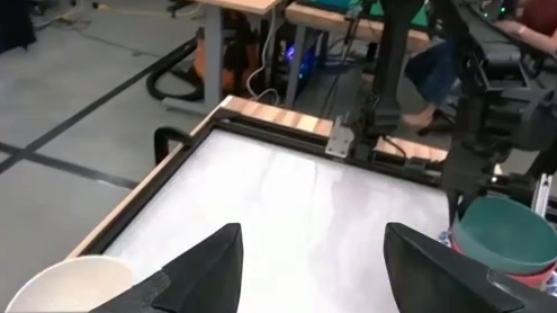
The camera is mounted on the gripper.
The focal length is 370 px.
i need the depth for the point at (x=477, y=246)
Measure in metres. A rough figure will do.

0.52m

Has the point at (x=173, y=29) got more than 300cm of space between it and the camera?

yes

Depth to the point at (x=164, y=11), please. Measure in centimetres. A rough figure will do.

501cm

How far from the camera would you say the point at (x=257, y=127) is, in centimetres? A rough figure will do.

95cm

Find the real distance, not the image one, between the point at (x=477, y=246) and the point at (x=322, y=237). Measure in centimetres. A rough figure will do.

26cm

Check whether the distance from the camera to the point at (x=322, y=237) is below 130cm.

yes

